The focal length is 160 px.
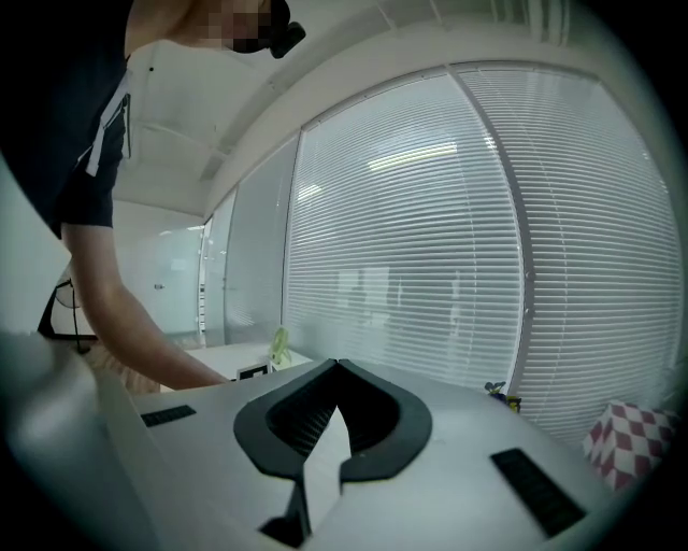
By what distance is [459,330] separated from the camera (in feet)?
1.404

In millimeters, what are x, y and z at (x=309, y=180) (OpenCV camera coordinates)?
(-197, -531, 820)

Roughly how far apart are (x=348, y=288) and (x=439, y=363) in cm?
42.5

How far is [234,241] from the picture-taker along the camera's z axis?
51.77 inches

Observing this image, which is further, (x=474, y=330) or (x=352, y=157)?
(x=352, y=157)

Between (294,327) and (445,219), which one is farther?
(294,327)

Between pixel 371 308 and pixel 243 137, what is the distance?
2901mm

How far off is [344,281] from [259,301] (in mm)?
678

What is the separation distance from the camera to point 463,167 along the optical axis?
42.4cm

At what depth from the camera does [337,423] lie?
30.8 cm

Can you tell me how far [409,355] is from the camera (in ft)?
1.665

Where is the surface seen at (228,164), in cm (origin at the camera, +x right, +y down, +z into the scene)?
(-177.9, -171.0, 188.7)

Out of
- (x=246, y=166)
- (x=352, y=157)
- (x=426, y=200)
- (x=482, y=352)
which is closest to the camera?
(x=482, y=352)

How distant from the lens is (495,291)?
0.378m

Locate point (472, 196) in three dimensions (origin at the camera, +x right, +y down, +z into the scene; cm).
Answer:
(41.6, -25.7, 41.6)

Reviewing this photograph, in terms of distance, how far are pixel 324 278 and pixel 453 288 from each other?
0.509 meters

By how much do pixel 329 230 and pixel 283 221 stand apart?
1.231ft

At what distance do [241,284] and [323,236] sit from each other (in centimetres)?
89.0

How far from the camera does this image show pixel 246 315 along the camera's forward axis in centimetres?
110.6

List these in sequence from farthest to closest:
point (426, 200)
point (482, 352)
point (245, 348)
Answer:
point (245, 348) → point (426, 200) → point (482, 352)

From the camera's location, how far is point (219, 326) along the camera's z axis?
59.18 inches

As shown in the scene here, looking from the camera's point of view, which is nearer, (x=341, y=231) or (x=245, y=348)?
(x=341, y=231)

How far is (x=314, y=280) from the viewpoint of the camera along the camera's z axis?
752 millimetres
